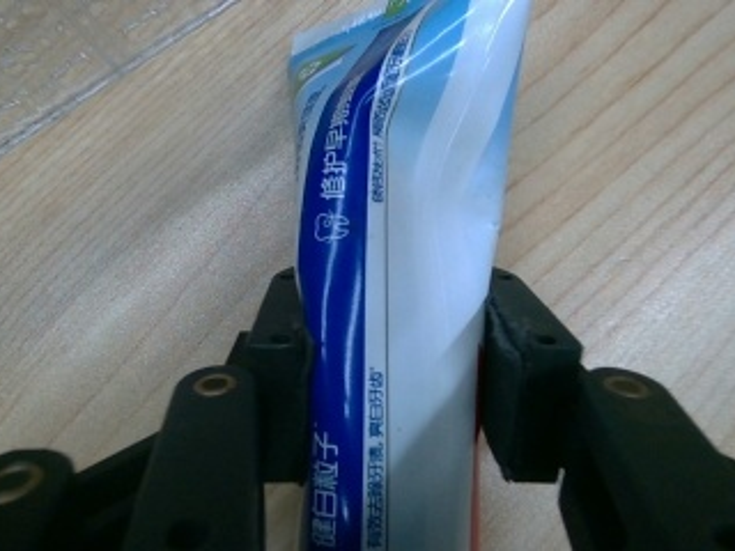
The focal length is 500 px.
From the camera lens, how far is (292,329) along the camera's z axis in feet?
0.247

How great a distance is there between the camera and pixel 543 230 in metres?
0.119

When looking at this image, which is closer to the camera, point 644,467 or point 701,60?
point 644,467

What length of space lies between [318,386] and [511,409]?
0.095 ft

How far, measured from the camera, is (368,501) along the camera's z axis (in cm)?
7.3

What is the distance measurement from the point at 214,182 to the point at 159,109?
0.92 inches

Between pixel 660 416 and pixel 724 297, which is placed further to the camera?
pixel 724 297

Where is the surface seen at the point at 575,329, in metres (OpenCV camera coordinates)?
(0.047, 0.012, 0.116)

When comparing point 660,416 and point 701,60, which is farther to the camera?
point 701,60

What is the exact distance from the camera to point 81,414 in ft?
0.359

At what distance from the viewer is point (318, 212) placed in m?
0.077

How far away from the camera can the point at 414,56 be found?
7.5 centimetres

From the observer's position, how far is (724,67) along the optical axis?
0.125m

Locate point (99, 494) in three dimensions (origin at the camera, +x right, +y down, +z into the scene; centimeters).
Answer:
(-3.4, 2.8, 6.1)

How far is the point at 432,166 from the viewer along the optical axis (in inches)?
2.99

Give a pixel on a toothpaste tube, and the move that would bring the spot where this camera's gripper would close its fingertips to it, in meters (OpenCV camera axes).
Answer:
[396,299], offset (0.000, -0.004, -0.038)

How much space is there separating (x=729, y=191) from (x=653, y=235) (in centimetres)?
2.1
